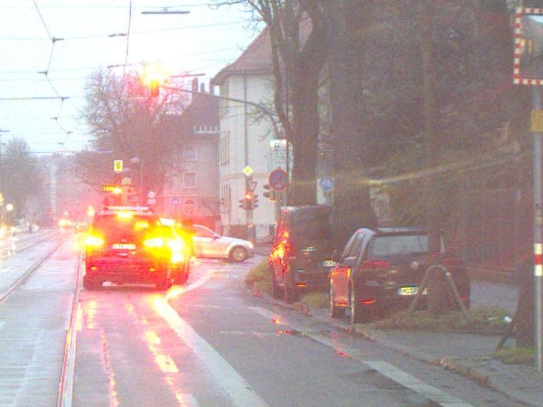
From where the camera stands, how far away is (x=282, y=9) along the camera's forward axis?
66588 millimetres

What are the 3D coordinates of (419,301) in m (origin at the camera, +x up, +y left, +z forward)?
(-1.42, -2.15, 38.17)

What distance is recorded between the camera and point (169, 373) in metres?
24.8

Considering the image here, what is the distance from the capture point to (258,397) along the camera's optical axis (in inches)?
858

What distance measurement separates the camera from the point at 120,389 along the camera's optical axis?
2238cm

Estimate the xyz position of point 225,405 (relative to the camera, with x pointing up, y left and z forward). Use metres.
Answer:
(-1.61, 0.36, 20.88)

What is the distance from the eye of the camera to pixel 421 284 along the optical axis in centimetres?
3784

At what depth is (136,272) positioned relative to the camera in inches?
2249

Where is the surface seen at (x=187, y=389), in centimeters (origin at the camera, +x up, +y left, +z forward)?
(-162, 73, 2270)

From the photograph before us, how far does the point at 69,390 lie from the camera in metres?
22.4

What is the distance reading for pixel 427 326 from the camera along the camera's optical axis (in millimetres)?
34619

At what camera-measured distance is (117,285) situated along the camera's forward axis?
186 ft
